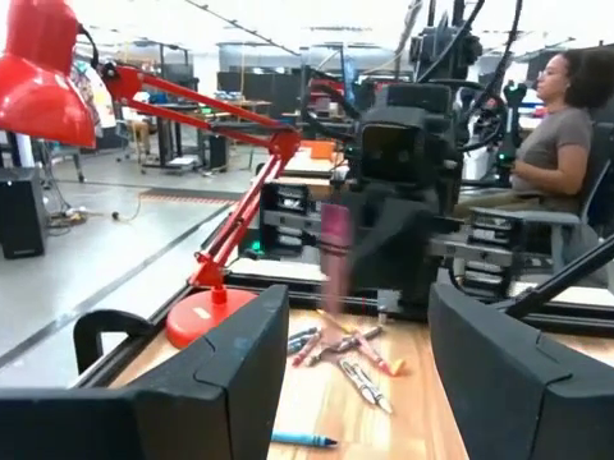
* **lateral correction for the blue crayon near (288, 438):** Left
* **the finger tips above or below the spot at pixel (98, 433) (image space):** Above
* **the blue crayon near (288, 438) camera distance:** 40.5 centimeters
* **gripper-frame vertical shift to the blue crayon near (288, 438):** Down by 27.2 centimeters
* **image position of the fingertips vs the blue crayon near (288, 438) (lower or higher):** Higher
